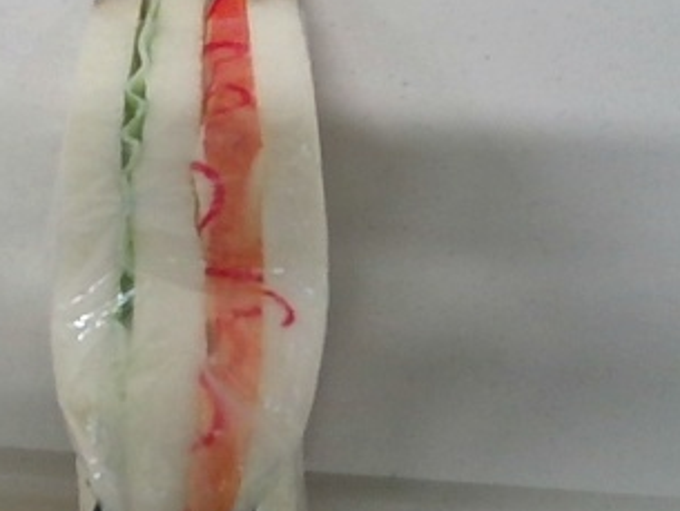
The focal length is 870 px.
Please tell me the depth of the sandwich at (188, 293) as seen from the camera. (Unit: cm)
14.1 cm
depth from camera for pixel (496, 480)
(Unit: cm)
25.1 cm
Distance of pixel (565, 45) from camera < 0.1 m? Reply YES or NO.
NO
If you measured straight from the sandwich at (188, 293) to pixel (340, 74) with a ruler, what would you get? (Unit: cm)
8.6 cm
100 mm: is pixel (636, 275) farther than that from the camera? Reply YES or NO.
YES
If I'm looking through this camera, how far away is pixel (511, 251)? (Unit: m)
0.227 m
